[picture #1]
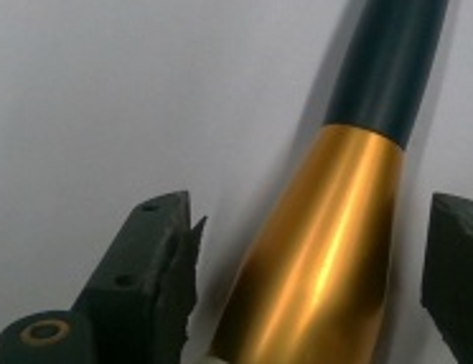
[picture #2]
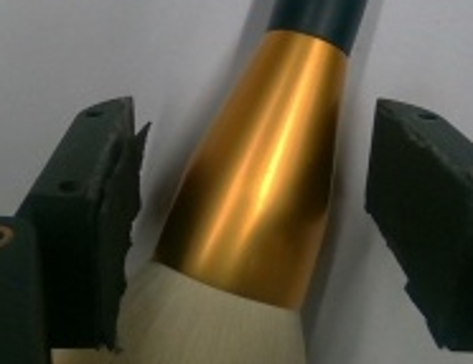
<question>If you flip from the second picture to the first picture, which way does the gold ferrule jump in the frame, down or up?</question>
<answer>Down</answer>
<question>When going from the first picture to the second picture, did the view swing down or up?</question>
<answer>Down</answer>
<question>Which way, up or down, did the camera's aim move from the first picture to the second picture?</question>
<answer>Down</answer>
